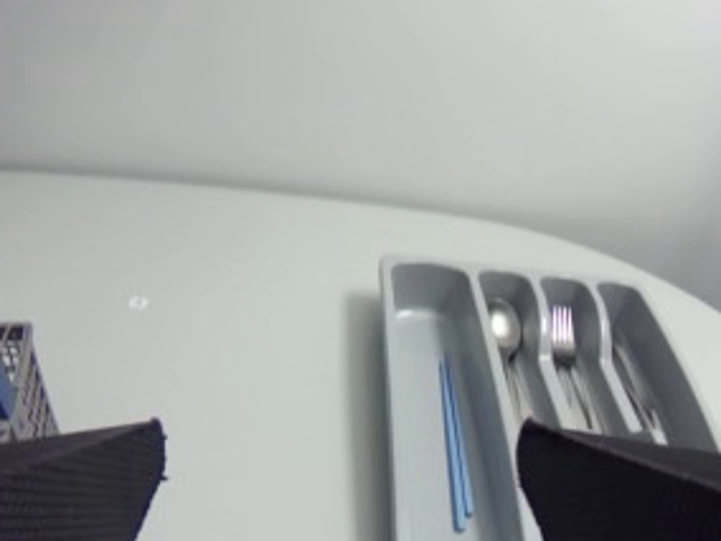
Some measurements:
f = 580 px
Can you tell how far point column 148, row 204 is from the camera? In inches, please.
27.7
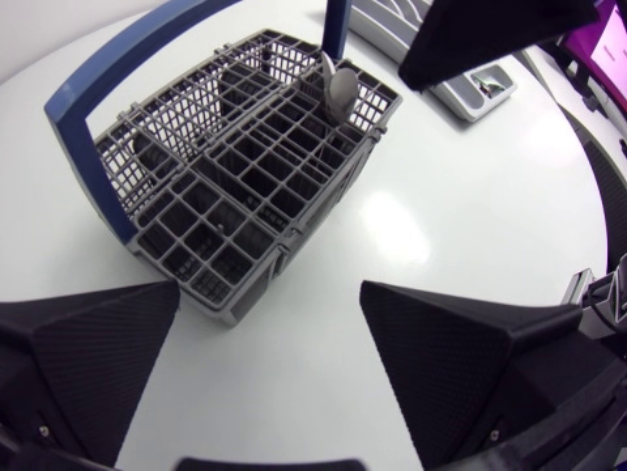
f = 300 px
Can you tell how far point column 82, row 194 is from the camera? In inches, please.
10.1
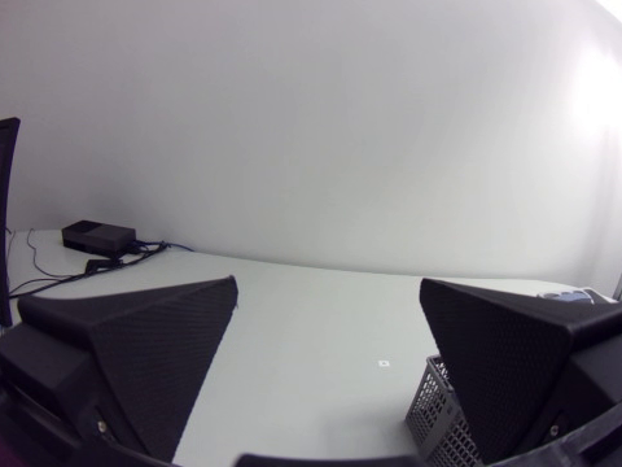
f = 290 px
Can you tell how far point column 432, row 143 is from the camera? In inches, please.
27.5
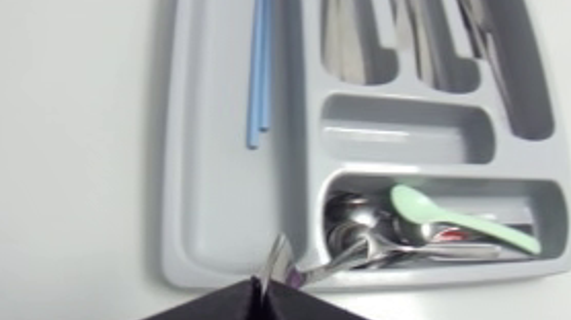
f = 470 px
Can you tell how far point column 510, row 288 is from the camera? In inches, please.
12.1
